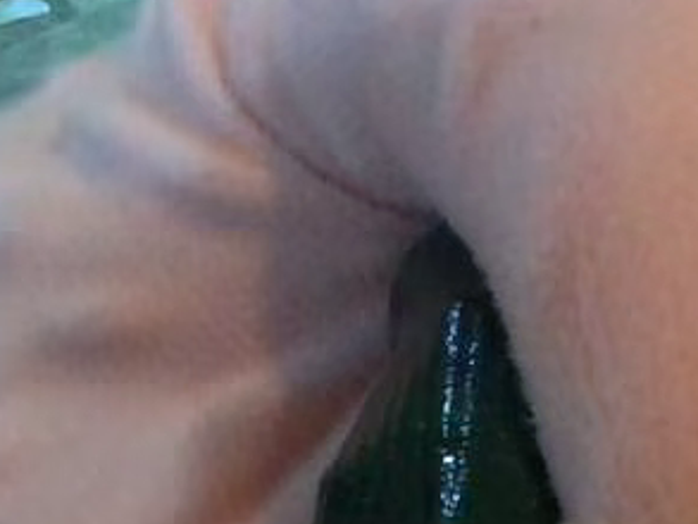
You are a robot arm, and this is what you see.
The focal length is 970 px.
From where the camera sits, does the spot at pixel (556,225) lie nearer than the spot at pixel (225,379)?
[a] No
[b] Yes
b
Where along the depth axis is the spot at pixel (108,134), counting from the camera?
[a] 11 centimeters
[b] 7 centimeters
a
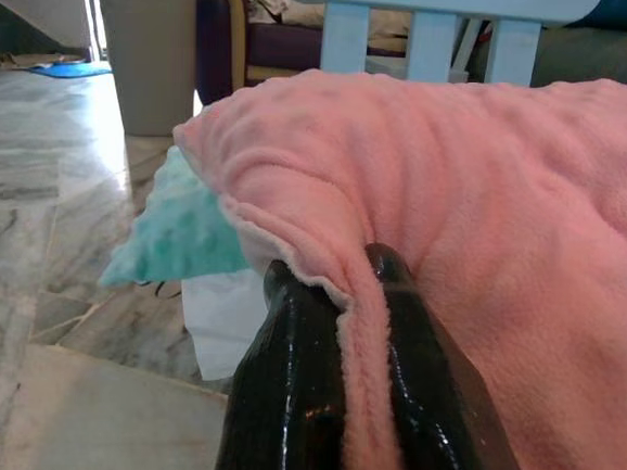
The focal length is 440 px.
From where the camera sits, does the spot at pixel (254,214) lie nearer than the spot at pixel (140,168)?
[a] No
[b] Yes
b
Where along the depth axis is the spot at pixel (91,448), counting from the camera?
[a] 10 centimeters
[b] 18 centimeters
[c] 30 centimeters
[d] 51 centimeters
d
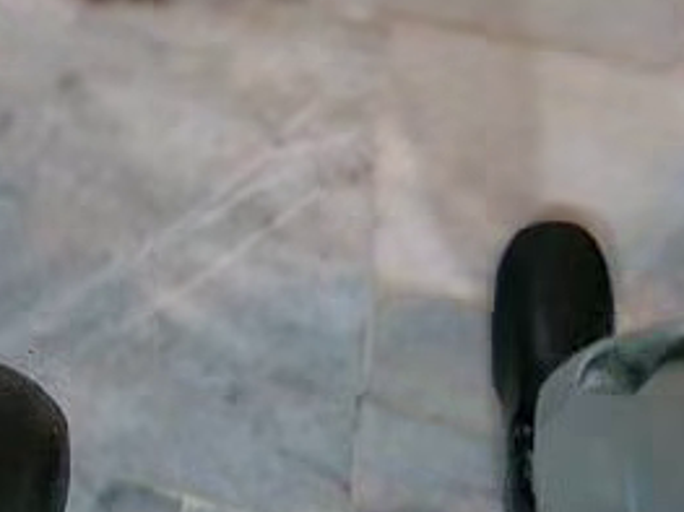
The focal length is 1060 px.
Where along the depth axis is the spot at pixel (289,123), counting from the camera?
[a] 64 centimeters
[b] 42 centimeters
a
